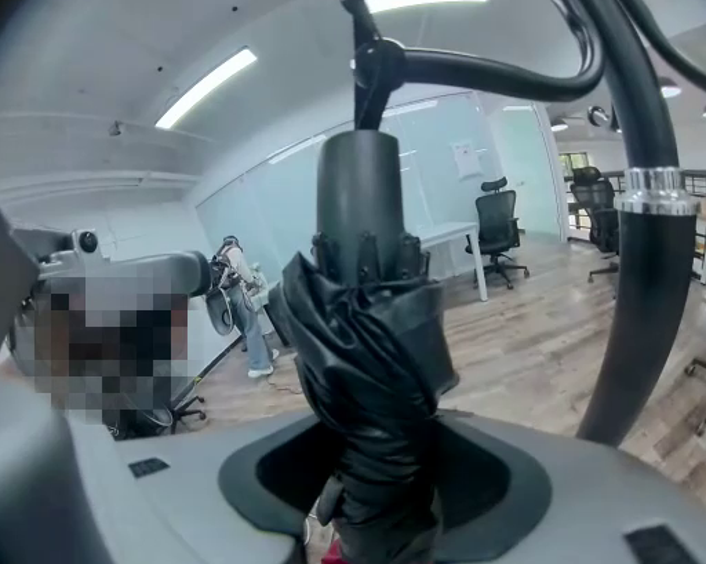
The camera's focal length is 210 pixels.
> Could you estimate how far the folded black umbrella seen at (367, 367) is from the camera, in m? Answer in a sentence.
The folded black umbrella seen at (367, 367) appears at a camera distance of 0.07m.
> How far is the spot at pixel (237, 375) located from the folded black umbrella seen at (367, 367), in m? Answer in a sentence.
The distance separating the spot at pixel (237, 375) and the folded black umbrella seen at (367, 367) is roughly 2.98m.
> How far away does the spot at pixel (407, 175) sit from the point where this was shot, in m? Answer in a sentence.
Along the camera's viewing axis, the spot at pixel (407, 175) is 2.54m out.
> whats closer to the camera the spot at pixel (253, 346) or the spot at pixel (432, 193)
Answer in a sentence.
Between the spot at pixel (432, 193) and the spot at pixel (253, 346), the nearer to the camera turns out to be the spot at pixel (253, 346).
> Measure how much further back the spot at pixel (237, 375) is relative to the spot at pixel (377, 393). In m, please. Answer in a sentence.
Seen from the camera, the spot at pixel (237, 375) lies further off than the spot at pixel (377, 393) by about 2.30m.
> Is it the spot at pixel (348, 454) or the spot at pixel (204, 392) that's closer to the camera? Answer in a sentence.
In the comparison between the spot at pixel (348, 454) and the spot at pixel (204, 392), the closer to the camera is the spot at pixel (348, 454).
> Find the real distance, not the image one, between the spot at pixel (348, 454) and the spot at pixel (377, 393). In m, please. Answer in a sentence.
The vector from the spot at pixel (348, 454) to the spot at pixel (377, 393) has a length of 0.04m.
